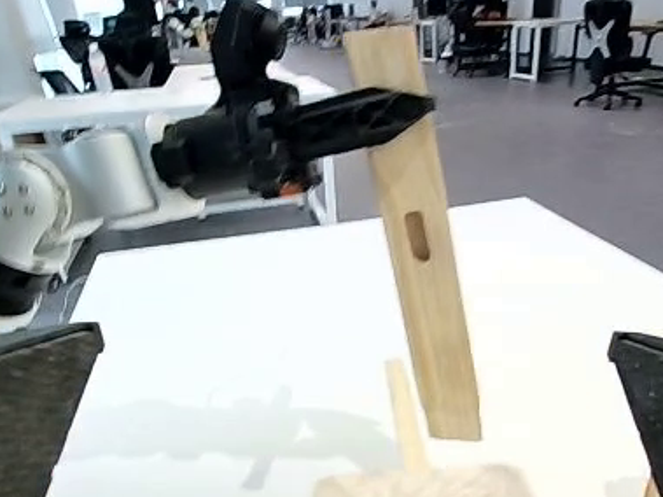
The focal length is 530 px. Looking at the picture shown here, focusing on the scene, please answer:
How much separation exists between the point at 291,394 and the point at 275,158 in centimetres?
25.6

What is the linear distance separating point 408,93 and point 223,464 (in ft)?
0.97

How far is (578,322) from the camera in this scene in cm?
53.1

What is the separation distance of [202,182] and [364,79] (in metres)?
0.10

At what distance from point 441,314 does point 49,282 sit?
0.804 ft

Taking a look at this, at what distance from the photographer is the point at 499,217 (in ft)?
2.69

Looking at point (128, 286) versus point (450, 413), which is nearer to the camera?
point (450, 413)

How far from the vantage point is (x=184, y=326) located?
1.928 ft

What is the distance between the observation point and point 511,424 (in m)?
0.41

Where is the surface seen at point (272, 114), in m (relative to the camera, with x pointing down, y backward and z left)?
(-0.067, -0.280, 0.030)

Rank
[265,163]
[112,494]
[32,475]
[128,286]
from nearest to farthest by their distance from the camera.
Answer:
[32,475] → [265,163] → [112,494] → [128,286]

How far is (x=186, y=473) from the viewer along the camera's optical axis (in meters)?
0.39

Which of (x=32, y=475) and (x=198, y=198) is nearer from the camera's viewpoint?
(x=32, y=475)

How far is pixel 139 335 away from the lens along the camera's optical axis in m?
0.58

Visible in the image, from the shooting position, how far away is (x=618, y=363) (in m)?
0.09

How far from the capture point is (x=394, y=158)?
28.1 cm

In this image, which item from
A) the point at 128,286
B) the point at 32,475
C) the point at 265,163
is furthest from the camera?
the point at 128,286

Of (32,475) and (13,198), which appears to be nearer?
(32,475)

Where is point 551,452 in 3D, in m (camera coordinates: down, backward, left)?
(0.151, -0.374, -0.164)

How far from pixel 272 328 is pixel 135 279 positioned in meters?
0.24

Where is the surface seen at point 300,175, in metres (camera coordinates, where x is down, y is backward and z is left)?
(-0.039, -0.293, 0.017)

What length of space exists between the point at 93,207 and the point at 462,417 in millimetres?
252

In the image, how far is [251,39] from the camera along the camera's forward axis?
0.925ft
